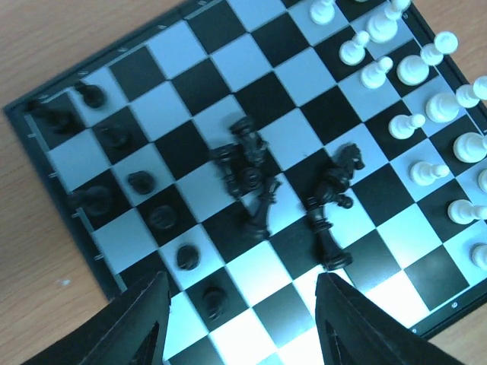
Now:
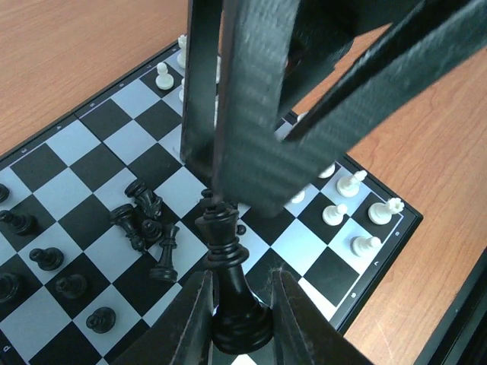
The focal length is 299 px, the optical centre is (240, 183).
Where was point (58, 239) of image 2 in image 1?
[152, 162]
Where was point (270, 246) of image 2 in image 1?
[376, 227]
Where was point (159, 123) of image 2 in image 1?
[279, 44]
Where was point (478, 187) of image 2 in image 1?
out of view
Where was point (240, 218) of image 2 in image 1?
[351, 187]
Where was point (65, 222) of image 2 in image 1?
[160, 145]
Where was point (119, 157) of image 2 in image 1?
[226, 80]
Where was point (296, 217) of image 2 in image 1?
[415, 202]
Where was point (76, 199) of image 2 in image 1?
[174, 121]
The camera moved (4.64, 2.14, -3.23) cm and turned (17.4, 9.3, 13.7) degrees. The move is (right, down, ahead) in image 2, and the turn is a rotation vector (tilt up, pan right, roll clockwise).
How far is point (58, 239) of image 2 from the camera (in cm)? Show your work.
Same point in image 1: (152, 162)
Lens distortion: small
With the camera's turn undone = (152, 162) rotated by (-17.4, -9.3, -13.7) degrees = (100, 286)
Parallax in y = 286 - 239 = 47 px
Pixels from centre = 286 - 183 = 103 px
Depth = (focal length · move down - pixels from centre · move ahead) / parallax = (299 · 2.14 - 103 · (-3.23)) / 47 = (639.86 - (-332.69)) / 47 = 972.55 / 47 = 20.7 cm
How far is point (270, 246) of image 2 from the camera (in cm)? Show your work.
Same point in image 1: (376, 227)
Lens distortion: small
With the camera's turn undone = (376, 227) rotated by (-17.4, -9.3, -13.7) degrees = (346, 291)
Parallax in x = 346 - 270 = 76 px
Pixels from centre = 346 - 240 = 106 px
Depth = (focal length · move right - pixels from centre · move ahead) / parallax = (299 · 4.64 - 106 · (-3.23)) / 76 = (1387.36 - (-342.38)) / 76 = 1729.74 / 76 = 22.8 cm
